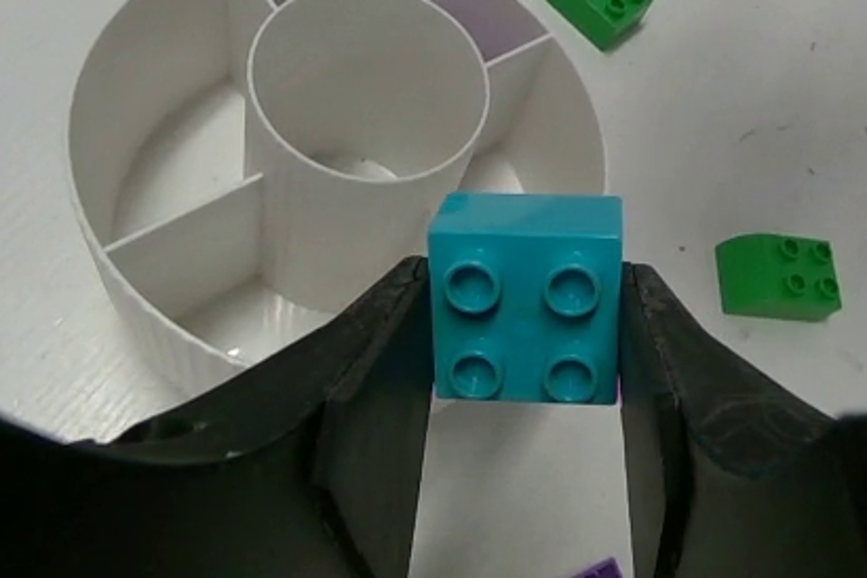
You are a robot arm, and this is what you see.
what is distance between the lime arched brick at (773, 273) and the cyan lego at (524, 266)
(1) 373 mm (2) 150 mm (3) 588 mm (4) 236 mm
4
narrower than 70 mm, the lime arched brick at (773, 273)?
(1) Yes (2) No
1
how long the lime arched brick at (773, 273) is?
(1) 34 mm (2) 72 mm (3) 50 mm (4) 24 mm
3
